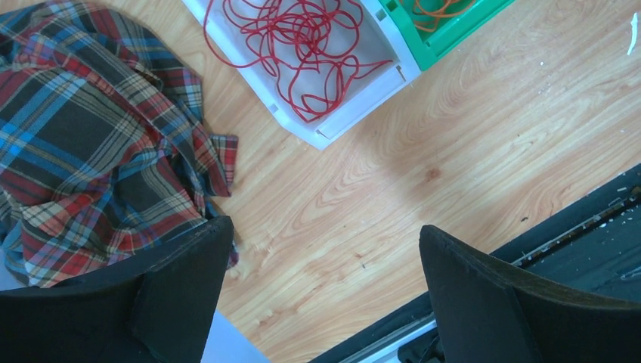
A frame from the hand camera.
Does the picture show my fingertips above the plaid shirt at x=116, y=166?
no
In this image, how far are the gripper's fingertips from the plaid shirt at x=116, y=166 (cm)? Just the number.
28.3
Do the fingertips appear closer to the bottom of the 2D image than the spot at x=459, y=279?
no
